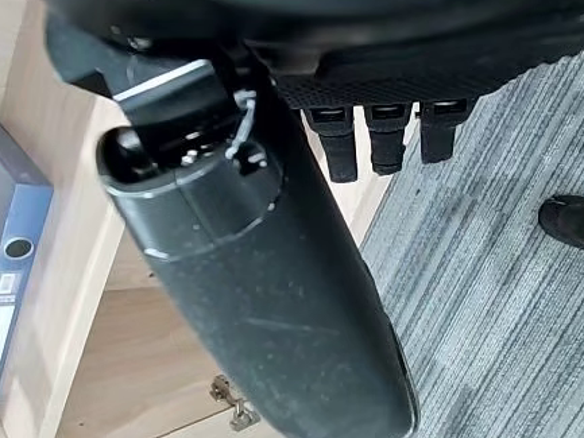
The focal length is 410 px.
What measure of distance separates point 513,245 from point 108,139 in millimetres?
617

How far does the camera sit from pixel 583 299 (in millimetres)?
509

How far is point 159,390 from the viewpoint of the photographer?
0.63 m

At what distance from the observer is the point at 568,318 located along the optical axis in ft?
1.71

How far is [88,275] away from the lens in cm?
40.5

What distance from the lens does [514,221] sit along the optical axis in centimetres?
56.8

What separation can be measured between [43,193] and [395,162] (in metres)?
0.43

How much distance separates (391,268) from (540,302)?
23.6 centimetres

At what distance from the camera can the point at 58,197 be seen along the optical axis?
1.468ft

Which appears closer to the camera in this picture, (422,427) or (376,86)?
(376,86)

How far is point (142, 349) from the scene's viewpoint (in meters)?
0.68

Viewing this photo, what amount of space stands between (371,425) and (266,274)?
0.04 m

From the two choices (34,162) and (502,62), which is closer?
(502,62)

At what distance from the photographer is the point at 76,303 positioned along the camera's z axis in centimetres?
41.6

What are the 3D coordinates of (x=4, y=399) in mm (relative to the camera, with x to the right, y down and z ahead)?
(-323, 205, 511)

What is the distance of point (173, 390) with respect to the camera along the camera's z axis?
25.20 inches

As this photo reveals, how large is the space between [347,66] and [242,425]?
69.1 cm

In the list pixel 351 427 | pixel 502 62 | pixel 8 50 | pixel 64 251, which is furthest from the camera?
pixel 8 50

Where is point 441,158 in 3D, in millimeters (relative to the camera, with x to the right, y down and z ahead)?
(53, -21, 138)

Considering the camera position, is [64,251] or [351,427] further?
[64,251]

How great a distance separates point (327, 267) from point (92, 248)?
380 mm

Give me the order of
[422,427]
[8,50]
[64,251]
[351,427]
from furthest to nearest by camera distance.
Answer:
[422,427], [8,50], [64,251], [351,427]

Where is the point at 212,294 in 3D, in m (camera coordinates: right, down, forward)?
(-0.012, 0.012, 0.066)
